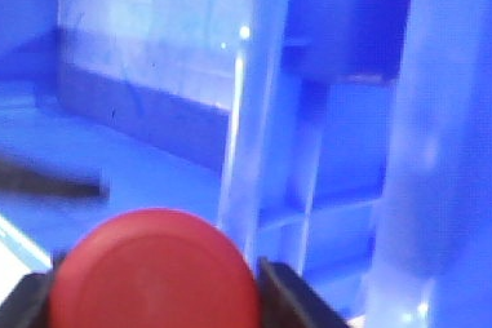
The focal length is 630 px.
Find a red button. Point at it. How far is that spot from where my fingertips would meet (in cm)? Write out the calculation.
Where the fingertips would meet: at (157, 314), depth ~ 11.7 cm
Red button: at (155, 307), depth ~ 10.4 cm
Ahead = object depth - fingertip depth = 10.4 - 11.7 = -1.3 cm
Right of the fingertips ~ 0.0 cm
Down from the fingertips ~ -0.5 cm
Straight-line distance = sqrt(ahead**2 + right**2 + down**2) = sqrt((-1.3)**2 + 0.0**2 + (-0.5)**2) = 1.4 cm
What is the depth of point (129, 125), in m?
0.484
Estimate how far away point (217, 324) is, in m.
0.104
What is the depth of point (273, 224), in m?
0.173
